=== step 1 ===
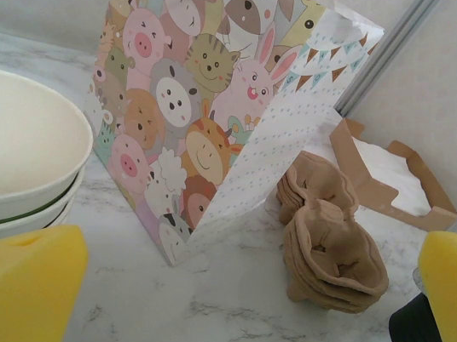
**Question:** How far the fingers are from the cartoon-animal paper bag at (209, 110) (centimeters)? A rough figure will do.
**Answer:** ~18 centimeters.

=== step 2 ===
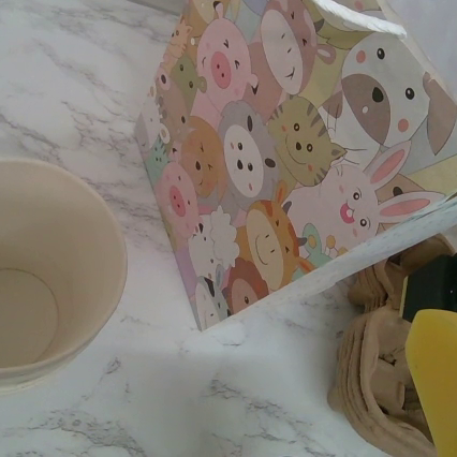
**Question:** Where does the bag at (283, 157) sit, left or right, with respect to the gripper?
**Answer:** Right.

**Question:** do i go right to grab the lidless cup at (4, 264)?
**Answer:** No.

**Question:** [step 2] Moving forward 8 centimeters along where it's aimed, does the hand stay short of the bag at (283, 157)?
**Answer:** Yes.

